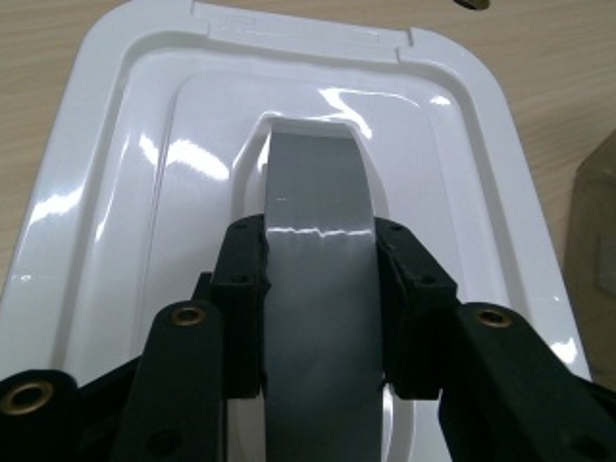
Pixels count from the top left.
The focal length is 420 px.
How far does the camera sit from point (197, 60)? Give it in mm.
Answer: 159 millimetres
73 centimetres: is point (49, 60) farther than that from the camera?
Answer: no
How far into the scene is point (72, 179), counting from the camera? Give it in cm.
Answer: 11 centimetres
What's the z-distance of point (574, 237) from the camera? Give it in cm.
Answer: 33 centimetres
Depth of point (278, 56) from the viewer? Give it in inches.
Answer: 7 inches
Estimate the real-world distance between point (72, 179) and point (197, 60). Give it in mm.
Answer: 74 millimetres
